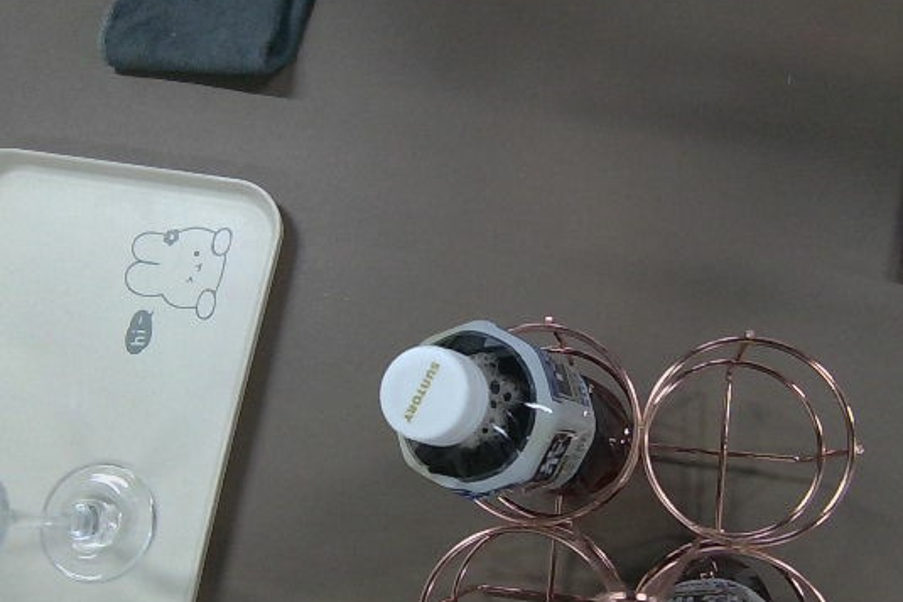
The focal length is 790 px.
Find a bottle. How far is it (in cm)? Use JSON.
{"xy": [493, 413], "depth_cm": 29.4}
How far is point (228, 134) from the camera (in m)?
0.508
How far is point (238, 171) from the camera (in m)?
0.502
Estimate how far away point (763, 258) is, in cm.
47.0
